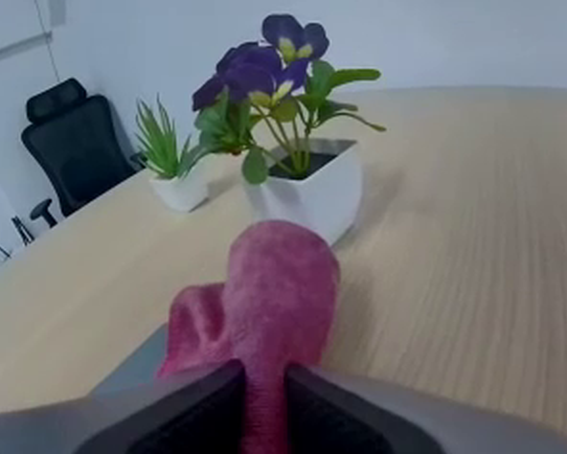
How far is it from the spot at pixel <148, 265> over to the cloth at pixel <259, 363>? around 0.199 m
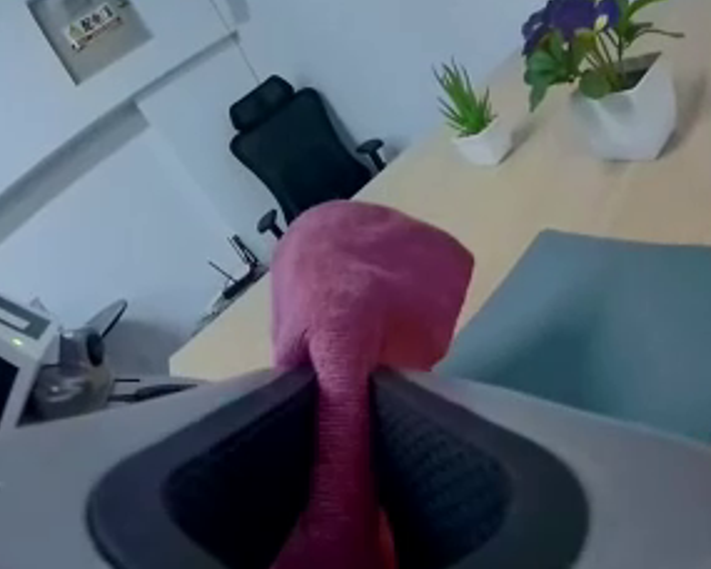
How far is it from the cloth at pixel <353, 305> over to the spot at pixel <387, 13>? around 1.310 m
